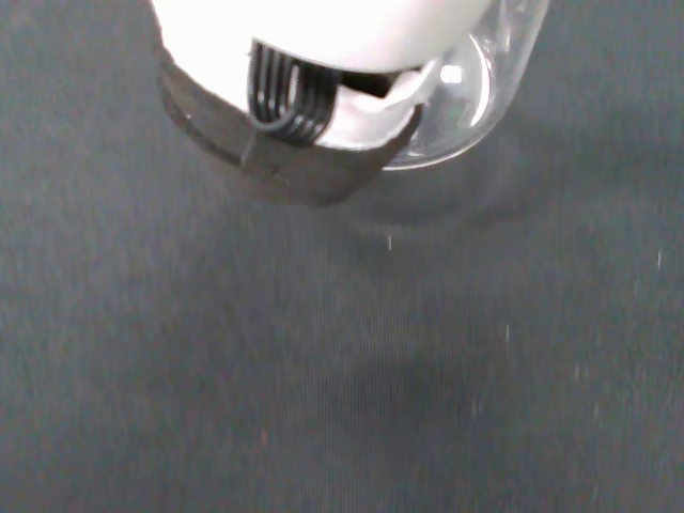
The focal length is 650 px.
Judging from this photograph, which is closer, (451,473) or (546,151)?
(451,473)

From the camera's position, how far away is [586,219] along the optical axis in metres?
0.152

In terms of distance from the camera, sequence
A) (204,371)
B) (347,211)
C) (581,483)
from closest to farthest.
(581,483)
(204,371)
(347,211)

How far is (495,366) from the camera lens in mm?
133

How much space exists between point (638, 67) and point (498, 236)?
2.75 inches

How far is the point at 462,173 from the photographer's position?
16.3cm

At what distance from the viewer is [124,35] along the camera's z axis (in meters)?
0.211

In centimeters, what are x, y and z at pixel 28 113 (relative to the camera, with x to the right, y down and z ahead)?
(-9.3, -4.2, 19.3)

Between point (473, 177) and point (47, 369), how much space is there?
10.8 centimetres

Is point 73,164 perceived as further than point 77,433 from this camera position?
Yes

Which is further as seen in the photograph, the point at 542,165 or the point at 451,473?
the point at 542,165

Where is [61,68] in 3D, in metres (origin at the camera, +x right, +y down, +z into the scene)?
(-0.088, -0.059, 0.204)

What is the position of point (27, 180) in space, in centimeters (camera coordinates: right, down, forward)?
(-8.6, -2.1, 17.7)

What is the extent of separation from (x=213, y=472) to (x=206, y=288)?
4.3cm

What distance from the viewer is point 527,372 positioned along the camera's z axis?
13.2 centimetres

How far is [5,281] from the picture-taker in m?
0.158

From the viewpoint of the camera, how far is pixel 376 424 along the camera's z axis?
0.128m

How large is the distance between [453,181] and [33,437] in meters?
0.110

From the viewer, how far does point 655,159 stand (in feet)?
0.524

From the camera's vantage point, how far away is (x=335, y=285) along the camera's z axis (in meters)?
0.148

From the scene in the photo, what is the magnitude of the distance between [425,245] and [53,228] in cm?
9.4

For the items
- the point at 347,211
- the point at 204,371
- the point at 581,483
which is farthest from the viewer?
the point at 347,211

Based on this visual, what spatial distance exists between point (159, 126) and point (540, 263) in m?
0.110
